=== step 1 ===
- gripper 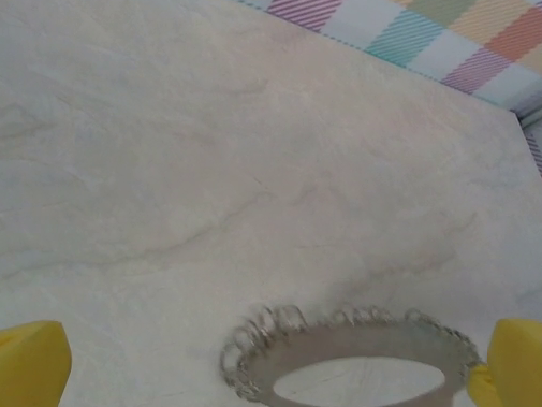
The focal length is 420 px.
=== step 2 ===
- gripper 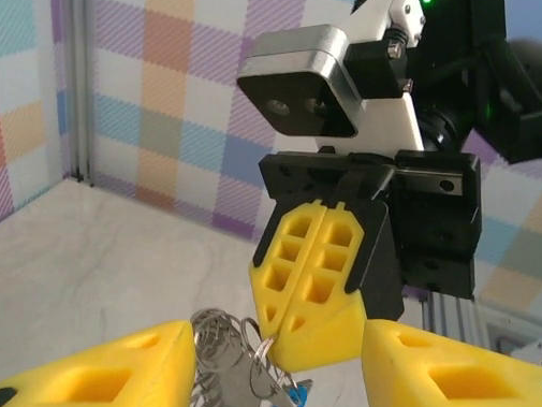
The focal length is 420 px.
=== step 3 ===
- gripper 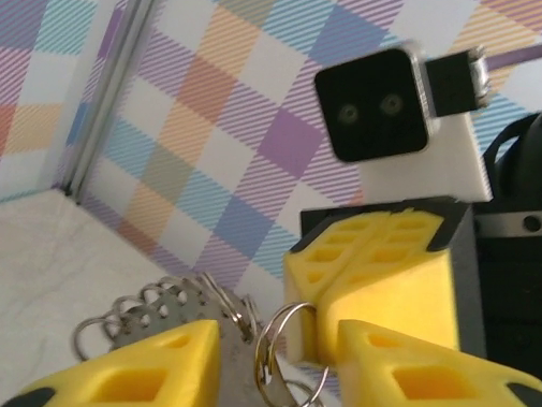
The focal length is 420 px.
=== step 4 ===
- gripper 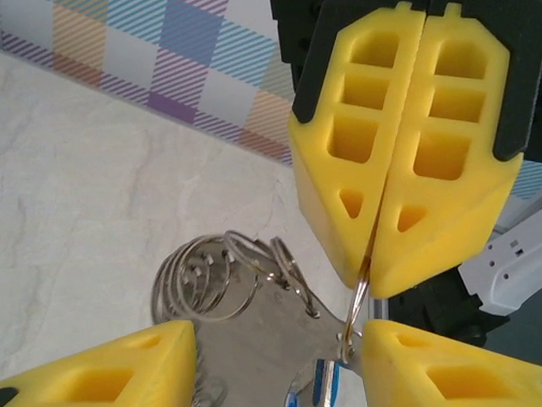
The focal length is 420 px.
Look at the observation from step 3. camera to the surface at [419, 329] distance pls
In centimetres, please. Approximately 10.0cm
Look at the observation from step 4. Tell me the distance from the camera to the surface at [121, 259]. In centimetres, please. Approximately 49.5cm
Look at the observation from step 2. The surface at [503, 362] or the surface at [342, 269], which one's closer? The surface at [503, 362]
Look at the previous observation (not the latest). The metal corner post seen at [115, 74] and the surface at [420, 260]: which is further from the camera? The metal corner post seen at [115, 74]
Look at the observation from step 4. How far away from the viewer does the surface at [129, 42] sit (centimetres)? Approximately 67.8cm
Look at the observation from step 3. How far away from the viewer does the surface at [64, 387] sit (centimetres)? Approximately 6.6cm
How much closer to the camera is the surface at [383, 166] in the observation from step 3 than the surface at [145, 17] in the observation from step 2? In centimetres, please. 51.9cm
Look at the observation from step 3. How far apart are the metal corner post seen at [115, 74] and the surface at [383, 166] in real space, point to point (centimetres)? Approximately 67.9cm
